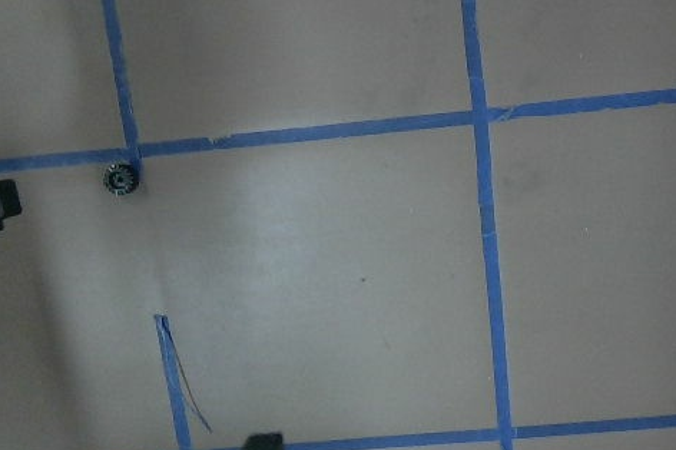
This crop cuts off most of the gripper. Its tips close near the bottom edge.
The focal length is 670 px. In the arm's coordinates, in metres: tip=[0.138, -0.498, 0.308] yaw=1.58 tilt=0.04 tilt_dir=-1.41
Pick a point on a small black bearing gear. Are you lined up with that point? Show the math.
Small black bearing gear: at (121, 176)
Going straight down, the gripper lands at: (469, 233)
Gap right in the picture ≈ -0.245 m
Gap up in the picture ≈ 0.045 m
Picture right, in the arm's axes = (cos(yaw), sin(yaw)) = (cos(1.58), sin(1.58)) = (-0.009, 1.000)
Picture up, in the arm's axes = (-sin(yaw), cos(yaw)) = (-1.000, -0.009)
Move = gap right * picture right + gap up * picture up = -0.245 * (-0.009, 1.000) + 0.045 * (-1.000, -0.009) = (-0.043, -0.245) m
Goal = tip + move = (0.138, -0.498) + (-0.043, -0.245) = (0.095, -0.743) m
Distance to move = sqrt((-0.043)^2 + (-0.245)^2) = 0.249 m
Lined up (within 0.02 m)? 0.249 >= 0.02, so no
